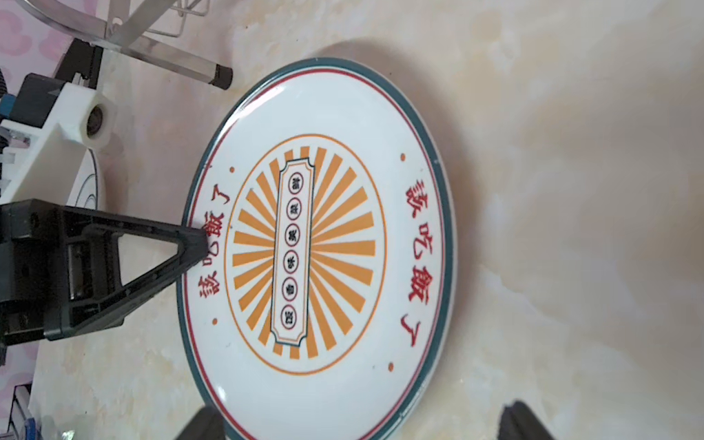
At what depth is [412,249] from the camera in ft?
0.635

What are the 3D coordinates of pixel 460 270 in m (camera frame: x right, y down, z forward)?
(0.043, 0.018, 0.184)

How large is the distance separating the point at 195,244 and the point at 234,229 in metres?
0.024

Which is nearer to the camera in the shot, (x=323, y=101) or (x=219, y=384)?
(x=323, y=101)

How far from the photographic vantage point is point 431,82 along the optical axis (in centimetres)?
20.0

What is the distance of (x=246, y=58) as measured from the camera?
32.3 centimetres

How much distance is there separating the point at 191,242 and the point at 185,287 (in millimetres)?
29

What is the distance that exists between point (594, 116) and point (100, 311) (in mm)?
254

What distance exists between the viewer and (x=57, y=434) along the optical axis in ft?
1.767

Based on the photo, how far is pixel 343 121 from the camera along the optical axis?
22.4cm

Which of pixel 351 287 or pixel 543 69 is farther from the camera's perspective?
pixel 351 287

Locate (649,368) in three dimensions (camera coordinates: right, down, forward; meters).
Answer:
(0.086, 0.039, 0.137)

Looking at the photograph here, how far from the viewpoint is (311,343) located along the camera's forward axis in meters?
0.231

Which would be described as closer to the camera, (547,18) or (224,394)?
(547,18)

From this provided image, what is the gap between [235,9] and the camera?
1.118 ft

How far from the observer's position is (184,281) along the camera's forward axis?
0.936 ft

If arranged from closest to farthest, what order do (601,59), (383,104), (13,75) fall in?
1. (601,59)
2. (383,104)
3. (13,75)

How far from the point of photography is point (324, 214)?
234 millimetres

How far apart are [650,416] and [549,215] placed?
0.061m

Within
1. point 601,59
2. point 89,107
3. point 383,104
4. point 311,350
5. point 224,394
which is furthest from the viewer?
point 89,107

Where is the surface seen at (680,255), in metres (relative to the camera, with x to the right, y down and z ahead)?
(0.094, 0.009, 0.132)

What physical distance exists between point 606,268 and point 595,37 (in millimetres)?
73

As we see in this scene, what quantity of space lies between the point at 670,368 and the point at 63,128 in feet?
1.003
